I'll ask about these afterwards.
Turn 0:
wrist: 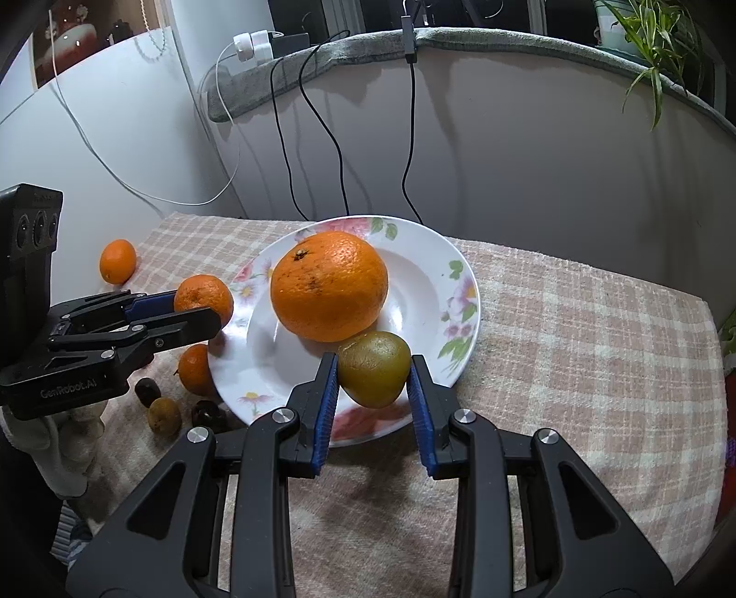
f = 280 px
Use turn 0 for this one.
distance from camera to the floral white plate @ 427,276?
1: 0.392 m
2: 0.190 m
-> 2
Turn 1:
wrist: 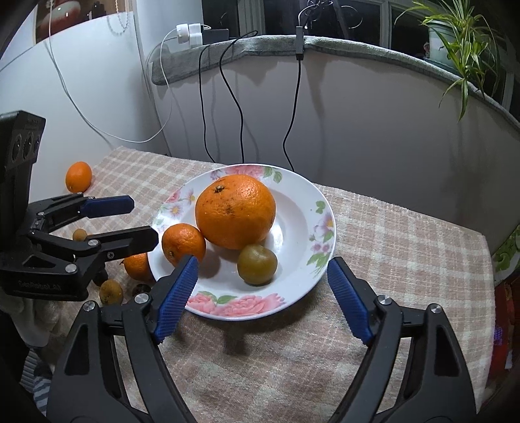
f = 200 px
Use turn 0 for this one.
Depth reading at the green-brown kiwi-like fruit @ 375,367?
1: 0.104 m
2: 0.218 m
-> 1
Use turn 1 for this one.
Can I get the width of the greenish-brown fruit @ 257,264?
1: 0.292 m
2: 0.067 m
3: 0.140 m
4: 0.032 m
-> 4
